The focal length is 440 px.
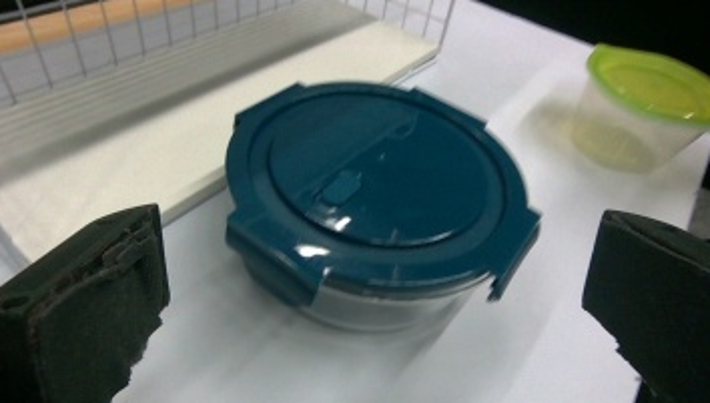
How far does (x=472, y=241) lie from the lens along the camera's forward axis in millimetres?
190

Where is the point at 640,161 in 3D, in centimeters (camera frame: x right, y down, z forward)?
(22.2, -3.1, 34.8)

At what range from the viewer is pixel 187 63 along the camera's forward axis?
1.160 feet

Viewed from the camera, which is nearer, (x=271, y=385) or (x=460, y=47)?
(x=271, y=385)

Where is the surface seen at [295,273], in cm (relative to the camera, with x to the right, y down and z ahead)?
(-2.3, 2.8, 16.5)

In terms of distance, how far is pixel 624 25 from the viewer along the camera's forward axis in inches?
38.30

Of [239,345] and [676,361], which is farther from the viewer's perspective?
[239,345]

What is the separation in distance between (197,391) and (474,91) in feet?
1.135

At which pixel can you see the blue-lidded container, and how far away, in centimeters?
(380,201), 19.5 centimeters

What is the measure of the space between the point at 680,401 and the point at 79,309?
93mm

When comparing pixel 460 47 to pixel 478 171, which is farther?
pixel 460 47

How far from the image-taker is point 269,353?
0.208 m

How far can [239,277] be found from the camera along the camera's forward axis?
0.236 m

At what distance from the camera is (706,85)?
0.350 meters

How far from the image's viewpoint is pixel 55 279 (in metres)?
0.058

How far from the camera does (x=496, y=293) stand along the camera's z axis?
18.2 cm

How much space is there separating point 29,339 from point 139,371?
0.537 ft

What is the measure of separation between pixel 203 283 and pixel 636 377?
0.233m
